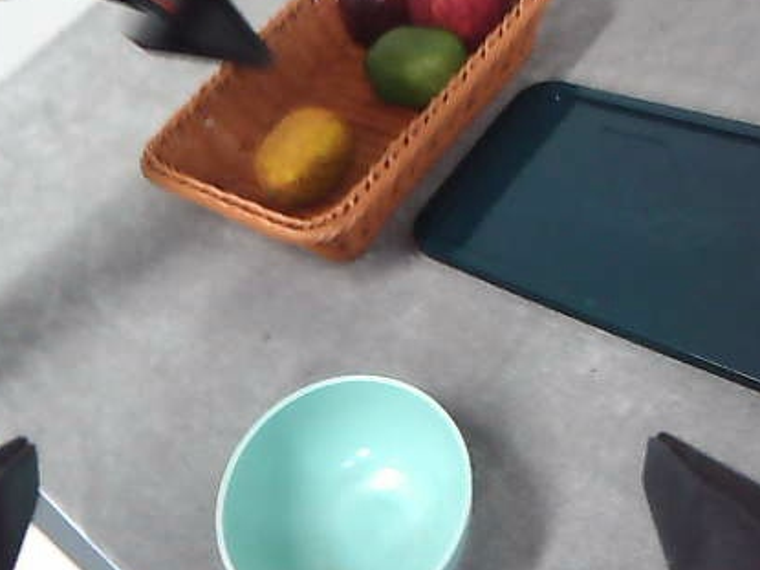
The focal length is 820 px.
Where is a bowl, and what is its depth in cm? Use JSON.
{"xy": [345, 503], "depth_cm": 41.9}
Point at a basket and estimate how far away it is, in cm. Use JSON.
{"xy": [198, 156], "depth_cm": 59.4}
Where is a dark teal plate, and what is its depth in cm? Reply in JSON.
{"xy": [742, 248], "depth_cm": 44.3}
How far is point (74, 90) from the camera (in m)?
0.775
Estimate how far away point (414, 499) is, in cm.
40.8
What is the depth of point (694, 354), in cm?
40.9
